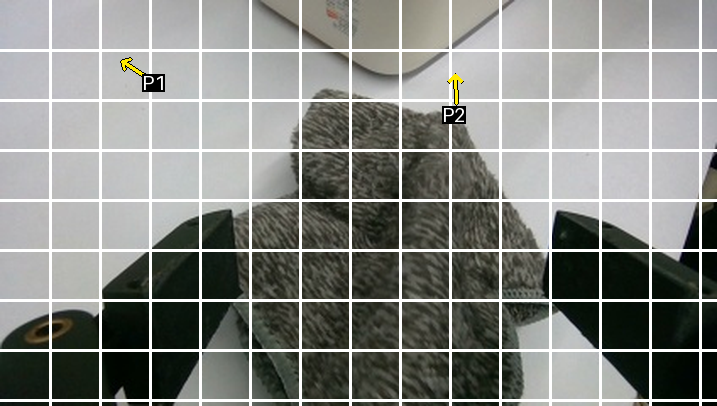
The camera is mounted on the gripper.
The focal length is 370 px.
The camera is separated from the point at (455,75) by 269 mm.
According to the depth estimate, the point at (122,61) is 254 mm from the camera.
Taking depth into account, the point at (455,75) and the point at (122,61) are 236 mm apart.
